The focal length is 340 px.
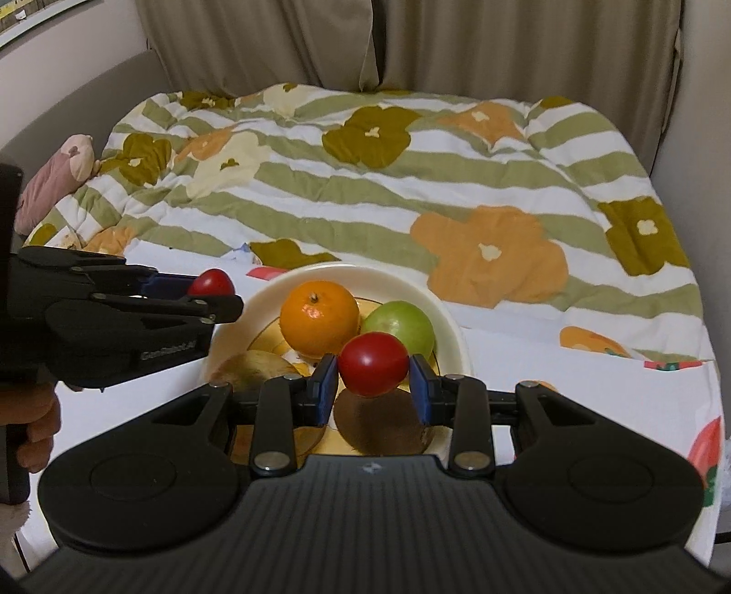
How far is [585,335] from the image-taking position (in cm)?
27.8

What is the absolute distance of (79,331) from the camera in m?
0.10

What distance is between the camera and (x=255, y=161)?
2.708 ft

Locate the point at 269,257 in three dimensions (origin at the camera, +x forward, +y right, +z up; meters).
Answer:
(0.630, -0.192, 0.049)

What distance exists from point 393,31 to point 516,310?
3.111ft

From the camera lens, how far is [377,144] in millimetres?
787

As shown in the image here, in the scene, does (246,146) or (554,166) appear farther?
(246,146)

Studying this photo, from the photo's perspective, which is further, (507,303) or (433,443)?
(507,303)

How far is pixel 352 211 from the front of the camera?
0.67 meters

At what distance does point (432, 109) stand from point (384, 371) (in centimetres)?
100.0

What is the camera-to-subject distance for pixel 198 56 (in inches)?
45.14

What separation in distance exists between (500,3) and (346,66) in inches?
22.16

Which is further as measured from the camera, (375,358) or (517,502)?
(375,358)

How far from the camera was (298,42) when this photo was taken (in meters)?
1.03

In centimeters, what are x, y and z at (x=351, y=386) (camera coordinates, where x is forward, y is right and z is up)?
(13.9, -0.8, -4.4)

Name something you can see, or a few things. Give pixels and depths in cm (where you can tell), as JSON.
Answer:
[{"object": "bowl", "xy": [450, 327], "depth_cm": 24.1}, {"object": "brown kiwi", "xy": [381, 422], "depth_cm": 19.6}, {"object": "pink soft toy", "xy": [60, 178]}, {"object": "large apple", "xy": [254, 368], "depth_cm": 19.8}, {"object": "curtains", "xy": [457, 41], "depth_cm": 89.3}]

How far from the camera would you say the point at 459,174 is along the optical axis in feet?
2.18

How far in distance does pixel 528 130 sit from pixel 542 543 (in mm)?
1039
